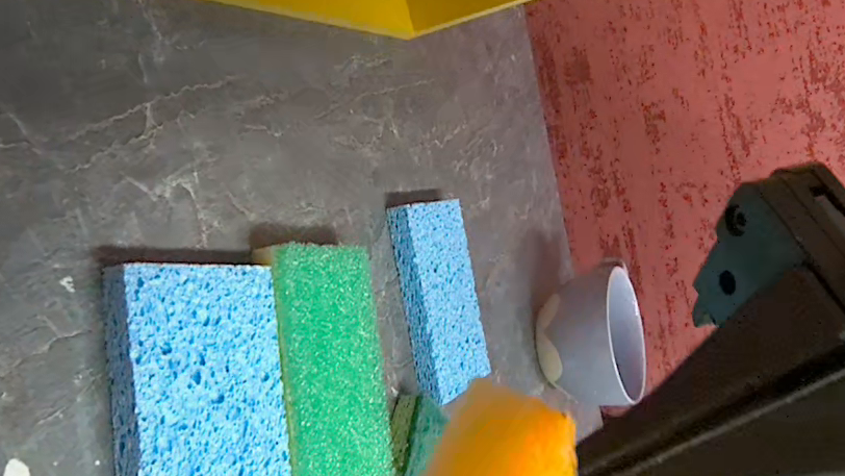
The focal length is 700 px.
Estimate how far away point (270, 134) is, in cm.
35.4
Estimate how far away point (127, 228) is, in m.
0.271
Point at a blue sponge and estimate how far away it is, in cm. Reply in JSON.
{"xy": [196, 369], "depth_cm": 27.4}
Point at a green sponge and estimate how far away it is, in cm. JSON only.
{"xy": [328, 325], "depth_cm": 34.3}
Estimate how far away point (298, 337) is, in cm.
32.2
